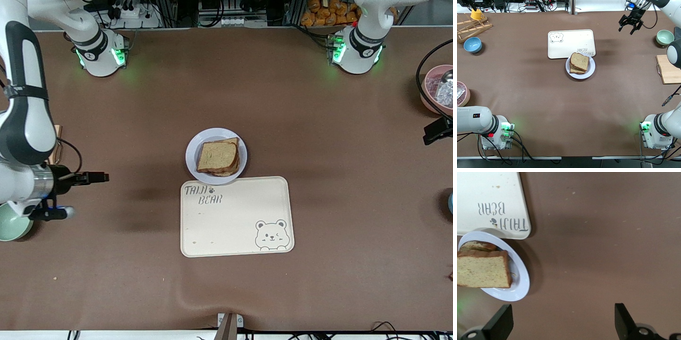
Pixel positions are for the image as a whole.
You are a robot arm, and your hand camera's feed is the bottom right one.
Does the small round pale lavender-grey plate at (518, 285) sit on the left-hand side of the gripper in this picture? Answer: Yes.
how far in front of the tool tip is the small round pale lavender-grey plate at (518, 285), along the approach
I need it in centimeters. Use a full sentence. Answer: The remaining forward travel before the fingers are even with the small round pale lavender-grey plate at (518, 285) is 29.3 cm.
